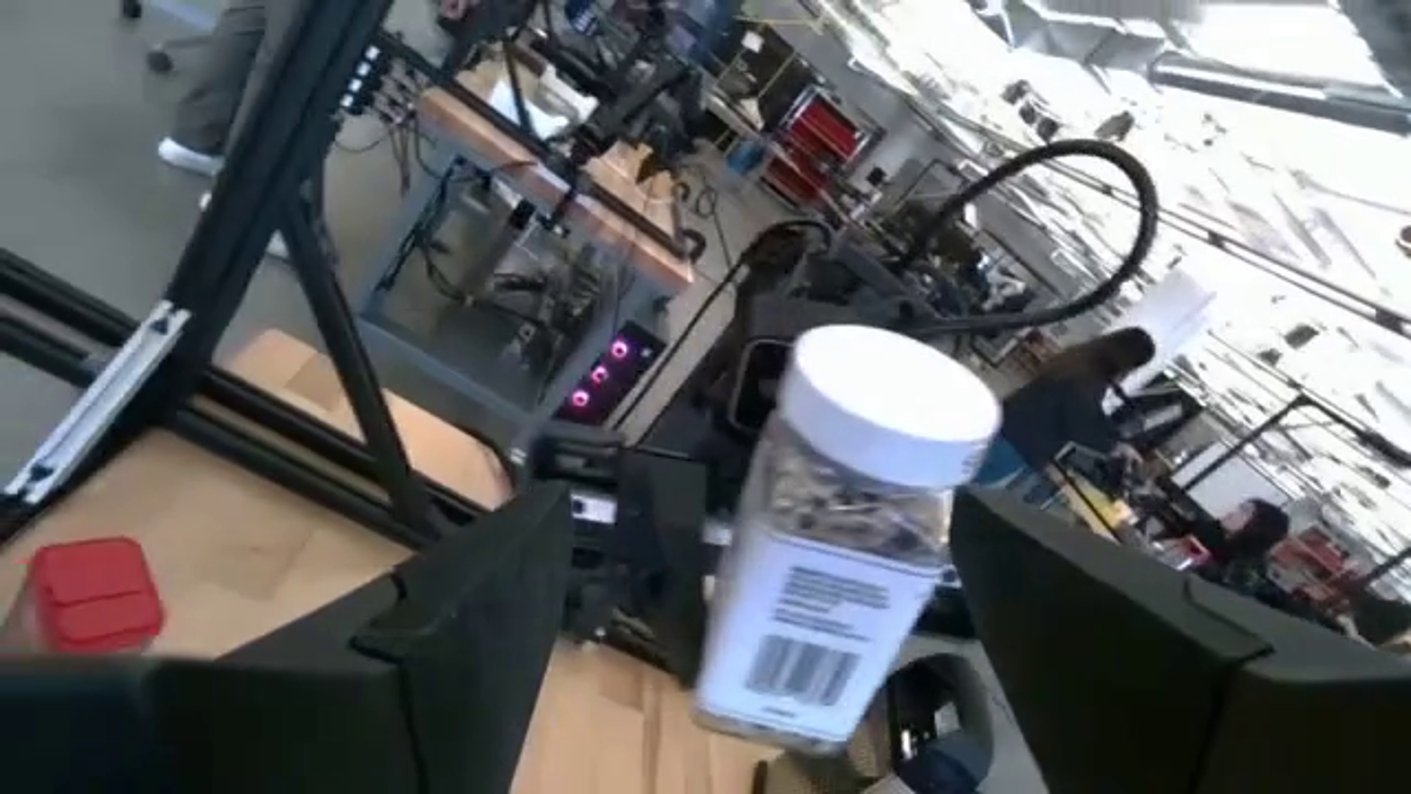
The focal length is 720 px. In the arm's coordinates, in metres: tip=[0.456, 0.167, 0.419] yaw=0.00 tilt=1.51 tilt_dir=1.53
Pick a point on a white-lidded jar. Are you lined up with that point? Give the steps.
White-lidded jar: at (885, 422)
Going straight down, the gripper lands: below the image
Error right in the image ≈ 0.024 m
Error up in the image ≈ 0.039 m
Image right, in the arm's axes = (cos(yaw), sin(yaw)) = (cos(0.00), sin(0.00)) = (1.000, 0.000)
Image up, in the arm's axes = (-sin(yaw), cos(yaw)) = (0.000, 1.000)
Move = error right × image right + error up × image up = 0.024 × (1.000, 0.000) + 0.039 × (0.000, 1.000) = (0.024, 0.039) m
Goal = tip + move = (0.456, 0.167) + (0.024, 0.039) = (0.480, 0.206) m
Distance to move = √(0.024² + 0.039²) = 0.046 m
Lined up (within 0.02 m)? 0.046 ≥ 0.02, so no
